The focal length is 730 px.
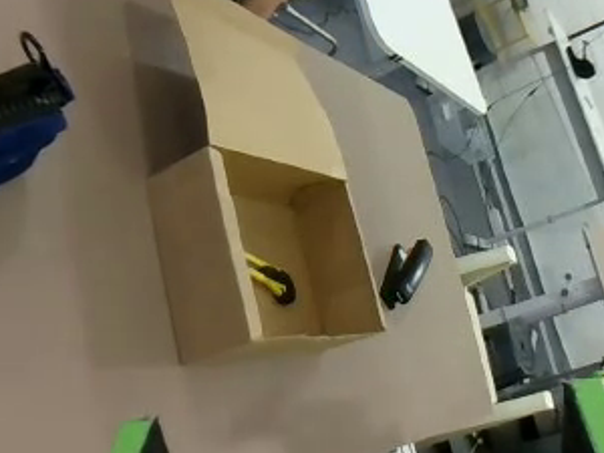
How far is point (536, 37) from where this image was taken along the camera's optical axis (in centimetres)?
395.4

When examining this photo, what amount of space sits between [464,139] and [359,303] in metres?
3.354

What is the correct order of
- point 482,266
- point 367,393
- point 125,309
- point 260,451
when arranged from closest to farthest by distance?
point 125,309, point 260,451, point 367,393, point 482,266

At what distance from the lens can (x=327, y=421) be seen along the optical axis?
0.799 metres

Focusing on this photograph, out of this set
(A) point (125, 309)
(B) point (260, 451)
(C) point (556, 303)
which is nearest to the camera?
(A) point (125, 309)

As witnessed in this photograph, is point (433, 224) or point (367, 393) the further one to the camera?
point (433, 224)

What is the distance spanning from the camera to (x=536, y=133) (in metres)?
4.120

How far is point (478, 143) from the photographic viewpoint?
4180 mm

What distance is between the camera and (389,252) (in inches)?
42.10

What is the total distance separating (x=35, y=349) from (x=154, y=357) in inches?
4.90

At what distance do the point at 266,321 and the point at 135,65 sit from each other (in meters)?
0.302

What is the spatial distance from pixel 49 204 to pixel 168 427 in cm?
21.4

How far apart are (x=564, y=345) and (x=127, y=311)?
346.8 centimetres

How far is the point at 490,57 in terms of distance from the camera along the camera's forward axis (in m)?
4.200

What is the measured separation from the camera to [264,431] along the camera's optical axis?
70.8 centimetres

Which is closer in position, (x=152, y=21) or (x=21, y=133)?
(x=21, y=133)

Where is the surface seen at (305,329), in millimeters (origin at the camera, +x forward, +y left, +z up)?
(822, -3, -116)

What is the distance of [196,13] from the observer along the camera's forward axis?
71.5cm

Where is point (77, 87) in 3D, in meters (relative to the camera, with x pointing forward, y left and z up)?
(0.651, 0.210, 0.128)

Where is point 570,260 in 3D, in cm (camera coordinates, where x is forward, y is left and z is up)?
(389.4, -150.0, -19.8)

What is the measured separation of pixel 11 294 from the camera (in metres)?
0.523

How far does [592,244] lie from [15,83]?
7.607ft
